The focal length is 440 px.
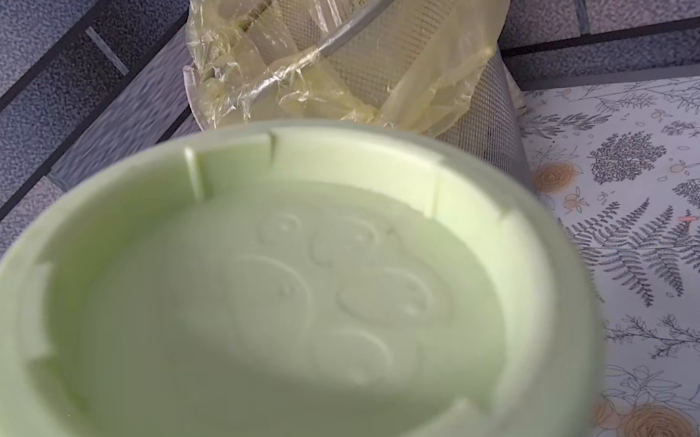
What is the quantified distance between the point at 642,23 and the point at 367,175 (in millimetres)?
562

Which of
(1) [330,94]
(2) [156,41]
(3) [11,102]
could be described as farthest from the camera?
(2) [156,41]

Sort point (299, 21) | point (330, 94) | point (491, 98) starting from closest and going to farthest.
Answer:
point (330, 94) < point (491, 98) < point (299, 21)

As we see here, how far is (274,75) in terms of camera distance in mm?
281

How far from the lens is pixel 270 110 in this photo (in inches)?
11.43

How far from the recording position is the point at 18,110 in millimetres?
551

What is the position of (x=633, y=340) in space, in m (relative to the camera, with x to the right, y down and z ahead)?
(0.204, 0.085, 0.345)

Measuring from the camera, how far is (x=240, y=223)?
0.077 m

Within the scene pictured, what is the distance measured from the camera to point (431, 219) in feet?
0.263

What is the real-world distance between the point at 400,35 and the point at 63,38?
0.532 metres

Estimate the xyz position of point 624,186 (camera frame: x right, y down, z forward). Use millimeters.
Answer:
(243, -24, 438)

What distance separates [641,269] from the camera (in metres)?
0.379

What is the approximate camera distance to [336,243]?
76mm

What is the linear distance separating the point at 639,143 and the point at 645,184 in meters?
0.051

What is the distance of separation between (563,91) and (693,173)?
189 mm

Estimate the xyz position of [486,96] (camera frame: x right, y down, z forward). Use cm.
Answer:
(9.8, -8.2, 35.4)

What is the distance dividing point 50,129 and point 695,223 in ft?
2.368

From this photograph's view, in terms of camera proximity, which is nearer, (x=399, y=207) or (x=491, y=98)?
(x=399, y=207)

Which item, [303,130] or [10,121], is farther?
[10,121]

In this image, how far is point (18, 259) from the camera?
5.7 cm

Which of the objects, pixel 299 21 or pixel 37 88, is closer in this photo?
pixel 299 21

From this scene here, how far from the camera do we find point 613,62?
1.865ft

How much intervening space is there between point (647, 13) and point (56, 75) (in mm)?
705
